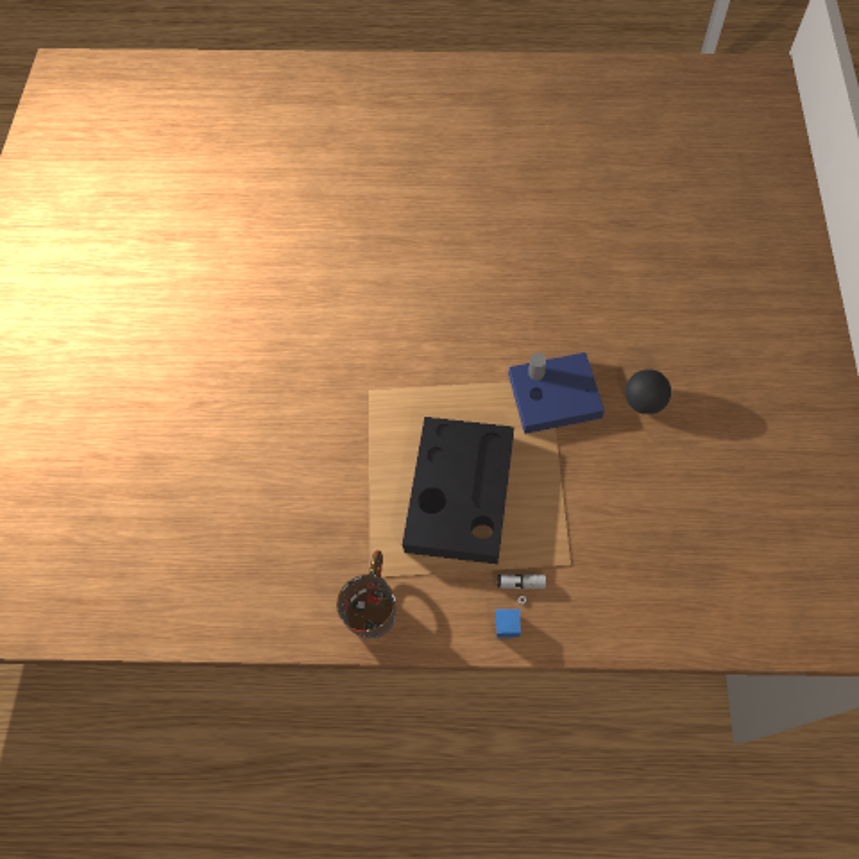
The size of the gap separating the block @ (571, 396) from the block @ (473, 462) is 0.7 inches.
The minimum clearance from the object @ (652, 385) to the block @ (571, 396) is 1.4 inches.
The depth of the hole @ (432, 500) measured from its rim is 1.1 inches.
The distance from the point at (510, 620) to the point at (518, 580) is 2.3 inches.
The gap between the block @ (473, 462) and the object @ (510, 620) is 2.7 inches.
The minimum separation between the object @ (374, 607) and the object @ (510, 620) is 5.1 inches.
